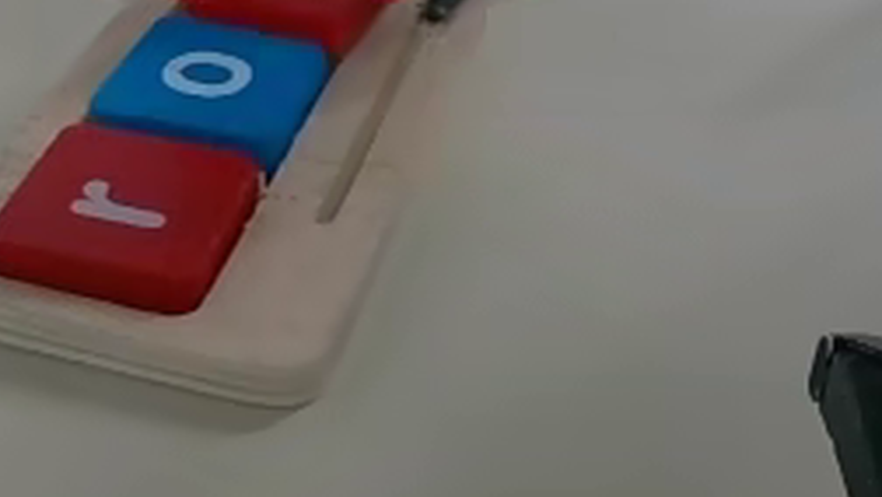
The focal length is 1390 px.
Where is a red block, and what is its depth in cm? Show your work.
Position in the image: (124, 215)
Edge pixels: (15, 193), (237, 241)
Apparent size = √((237 − 15)² + (241 − 193)²) = 227 px
Real size ≈ 3.4 cm
Distance = focal length × real size ÷ apparent size = 1390 × 3.4 ÷ 227 = 20.8 cm
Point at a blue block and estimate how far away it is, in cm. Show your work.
Position in the image: (201, 82)
Edge pixels: (124, 59), (308, 114)
Apparent size = √((308 − 124)² + (114 − 59)²) = 192 px
Real size ≈ 3.4 cm
Distance = focal length × real size ÷ apparent size = 1390 × 3.4 ÷ 192 = 24.6 cm
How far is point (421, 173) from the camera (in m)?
0.223
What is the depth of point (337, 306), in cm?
19.4
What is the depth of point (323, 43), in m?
0.242
